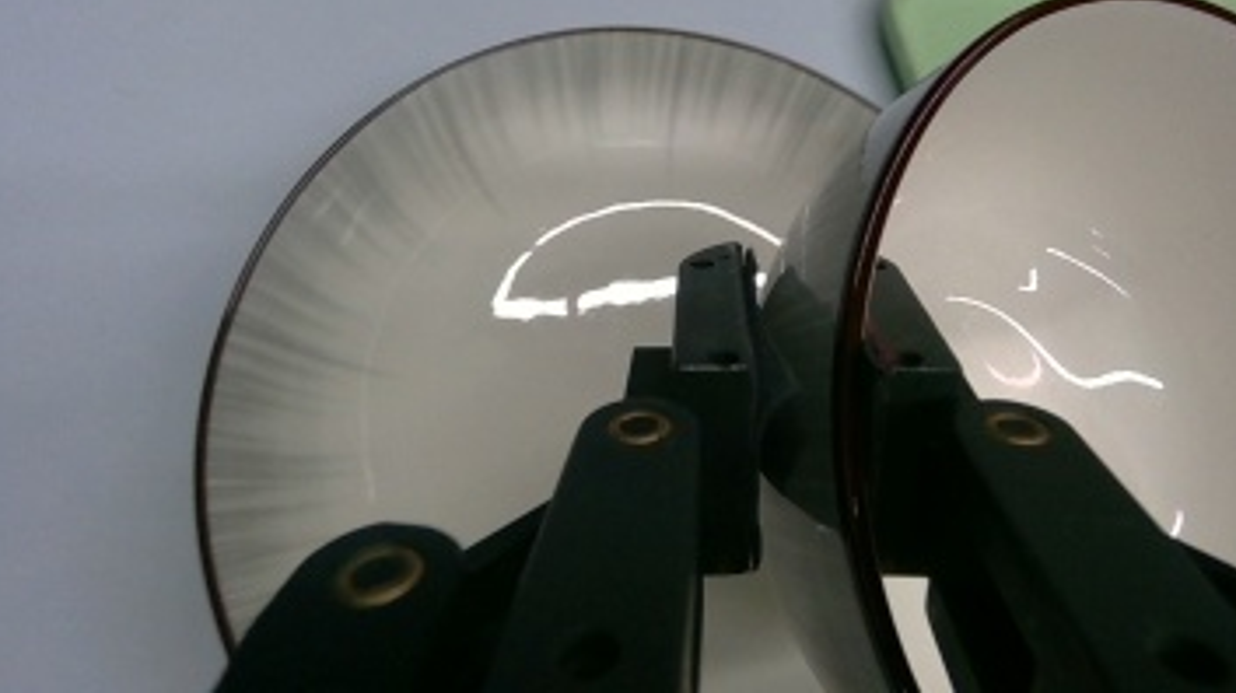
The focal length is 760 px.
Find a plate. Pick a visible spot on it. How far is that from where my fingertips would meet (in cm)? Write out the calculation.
Where the fingertips would meet: at (772, 324), depth ≈ 11.4 cm
Plate: at (456, 281), depth ≈ 17.1 cm
Ahead = object depth - fingertip depth = 17.1 - 11.4 = 5.7 cm
Right of the fingertips ≈ -6.6 cm
Down from the fingertips ≈ -0.6 cm
Straight-line distance = √(ahead² + right² + down²) = √(5.7² + (-6.6)² + (-0.6)²) = 8.7 cm
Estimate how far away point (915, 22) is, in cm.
25.4
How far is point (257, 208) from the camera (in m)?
0.170
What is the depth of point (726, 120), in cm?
19.8
